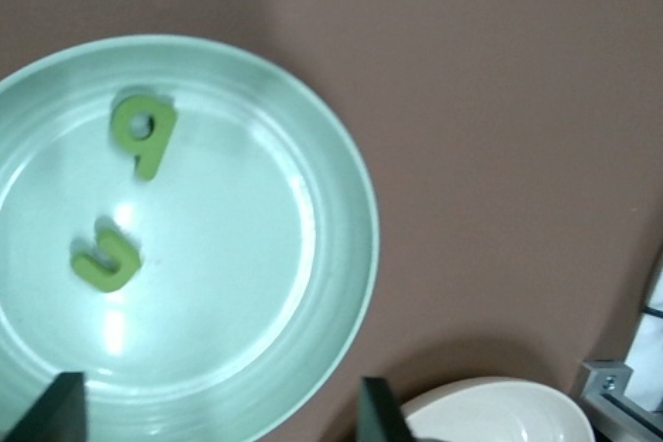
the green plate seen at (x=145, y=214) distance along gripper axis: 3.1 in
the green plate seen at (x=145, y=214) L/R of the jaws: left
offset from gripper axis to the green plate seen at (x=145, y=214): 1.5 in to the left, then 2.0 in up
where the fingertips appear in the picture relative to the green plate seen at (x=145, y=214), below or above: below
